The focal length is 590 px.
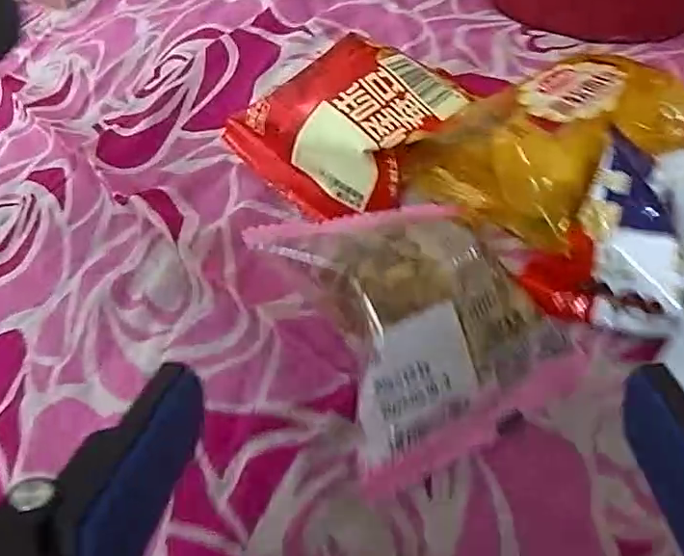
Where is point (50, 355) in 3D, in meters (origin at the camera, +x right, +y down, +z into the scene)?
(-0.116, 0.033, 0.214)

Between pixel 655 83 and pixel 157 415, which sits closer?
pixel 157 415

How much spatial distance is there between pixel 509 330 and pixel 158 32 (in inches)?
12.16

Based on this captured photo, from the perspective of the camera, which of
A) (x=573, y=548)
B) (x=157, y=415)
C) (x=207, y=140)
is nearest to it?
(x=157, y=415)

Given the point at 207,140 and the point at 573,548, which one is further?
the point at 207,140

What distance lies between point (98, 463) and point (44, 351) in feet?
0.52

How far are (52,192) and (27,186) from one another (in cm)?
2.4

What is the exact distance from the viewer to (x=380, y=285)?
14.6 centimetres

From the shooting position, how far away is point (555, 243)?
17.3 cm

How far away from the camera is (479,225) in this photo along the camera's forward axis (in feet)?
0.68

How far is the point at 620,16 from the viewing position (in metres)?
0.26

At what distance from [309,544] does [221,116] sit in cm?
20.5

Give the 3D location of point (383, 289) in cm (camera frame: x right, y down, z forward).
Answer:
(1.0, 0.3, 14.5)

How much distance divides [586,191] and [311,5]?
227 millimetres

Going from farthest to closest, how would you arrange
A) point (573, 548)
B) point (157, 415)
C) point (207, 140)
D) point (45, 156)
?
1. point (45, 156)
2. point (207, 140)
3. point (573, 548)
4. point (157, 415)

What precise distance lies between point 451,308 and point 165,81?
0.24 metres

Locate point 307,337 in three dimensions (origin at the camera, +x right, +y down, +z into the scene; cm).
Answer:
(-1.1, 2.0, 19.6)

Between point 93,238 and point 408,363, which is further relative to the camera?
point 93,238

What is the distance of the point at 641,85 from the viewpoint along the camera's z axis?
0.18 meters

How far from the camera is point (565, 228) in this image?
0.557ft

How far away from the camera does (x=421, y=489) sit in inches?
6.27

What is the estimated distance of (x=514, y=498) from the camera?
0.15 m

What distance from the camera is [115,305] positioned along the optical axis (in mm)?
223
